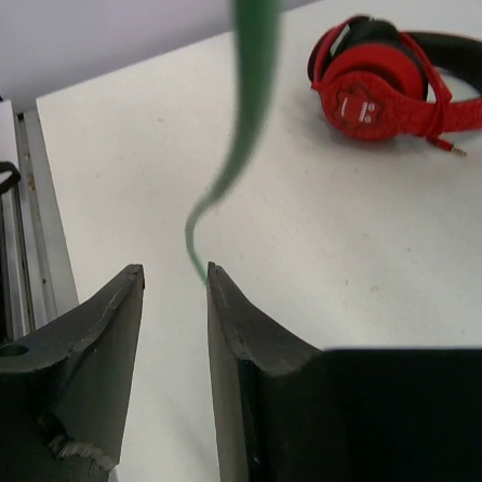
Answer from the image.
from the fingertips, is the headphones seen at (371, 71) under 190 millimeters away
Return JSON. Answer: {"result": false}
